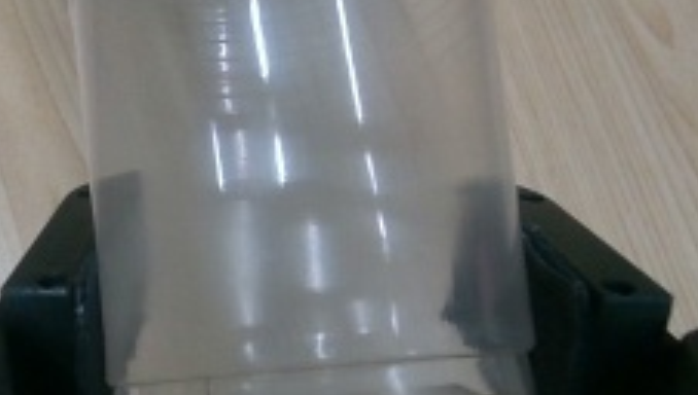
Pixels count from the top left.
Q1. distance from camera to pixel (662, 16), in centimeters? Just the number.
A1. 26.7

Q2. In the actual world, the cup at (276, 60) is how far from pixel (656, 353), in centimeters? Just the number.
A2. 5.2

